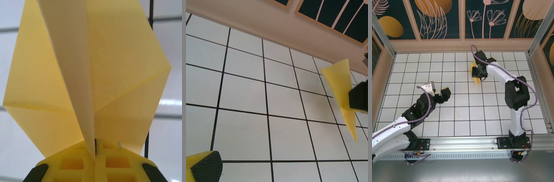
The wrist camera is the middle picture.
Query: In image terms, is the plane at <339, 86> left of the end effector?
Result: No.
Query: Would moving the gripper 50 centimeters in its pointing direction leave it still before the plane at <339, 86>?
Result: No.
